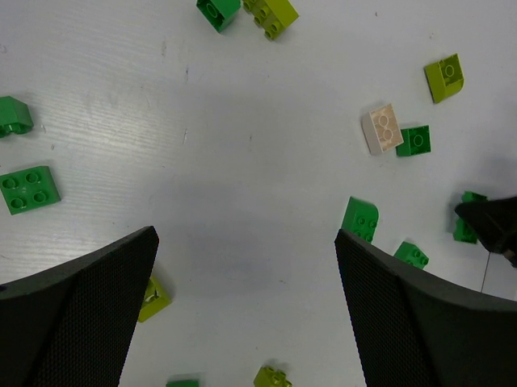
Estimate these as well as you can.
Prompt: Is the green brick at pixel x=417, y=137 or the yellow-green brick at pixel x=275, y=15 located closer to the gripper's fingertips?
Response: the yellow-green brick

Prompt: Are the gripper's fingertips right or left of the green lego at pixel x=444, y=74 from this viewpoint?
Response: left

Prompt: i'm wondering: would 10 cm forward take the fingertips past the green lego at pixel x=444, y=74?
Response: no

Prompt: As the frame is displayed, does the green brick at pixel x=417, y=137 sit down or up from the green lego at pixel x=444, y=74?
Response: down

